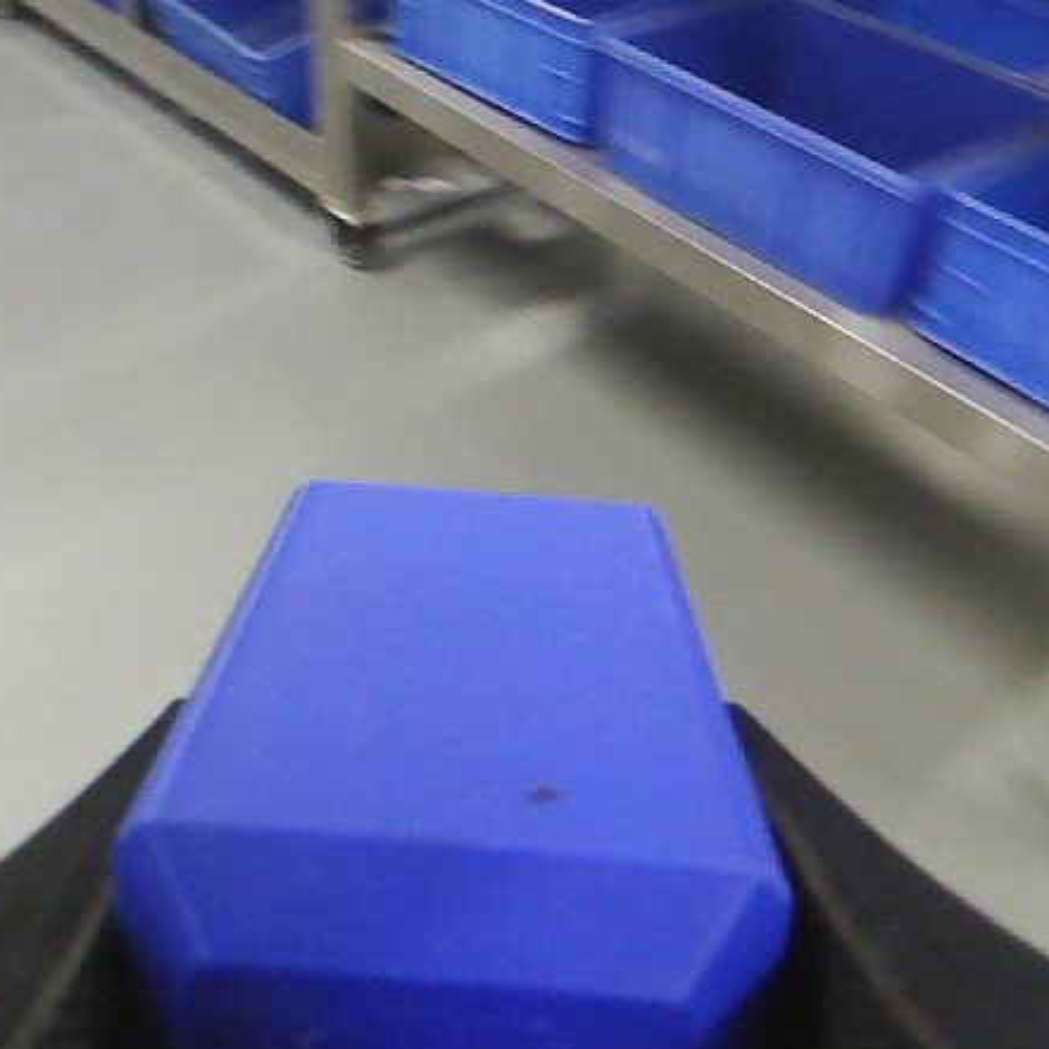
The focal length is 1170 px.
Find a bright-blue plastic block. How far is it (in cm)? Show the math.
Position in the image: (448, 852)
Edge pixels: (141, 793), (755, 793)
Apparent size = 755 − 141 = 614 px
Physical size ≈ 4.9 cm
Depth = focal length × physical size ÷ apparent size = 1170 × 4.9 ÷ 614 = 9.3 cm
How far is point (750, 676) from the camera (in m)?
1.406
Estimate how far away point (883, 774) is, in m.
1.313
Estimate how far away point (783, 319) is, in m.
1.303
